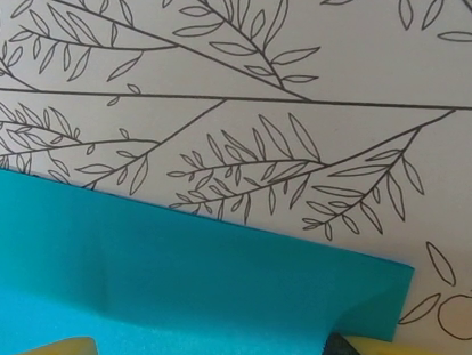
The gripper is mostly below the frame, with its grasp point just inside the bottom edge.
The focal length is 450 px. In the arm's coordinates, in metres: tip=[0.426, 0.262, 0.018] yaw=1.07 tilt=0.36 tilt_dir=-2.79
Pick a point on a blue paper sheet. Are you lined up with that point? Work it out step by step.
Blue paper sheet: pixel (208, 315)
Spot straight below the gripper: (224, 342)
Error right in the picture: about -0.003 m
Error up in the picture: about 0.006 m
Picture right, in the arm's axes = (cos(yaw), sin(yaw)) = (cos(1.07), sin(1.07)) = (0.480, 0.877)
Picture up, in the arm's axes = (-sin(yaw), cos(yaw)) = (-0.877, 0.480)
Move = error right * picture right + error up * picture up = -0.003 * (0.480, 0.877) + 0.006 * (-0.877, 0.480) = (-0.007, 0.000) m
Target = tip + move = (0.426, 0.262) + (-0.007, 0.000) = (0.419, 0.262) m
Distance to move = sqrt((-0.007)^2 + 0.000^2) = 0.007 m
Lined up (within 0.02 m)? 0.007 < 0.02, so yes
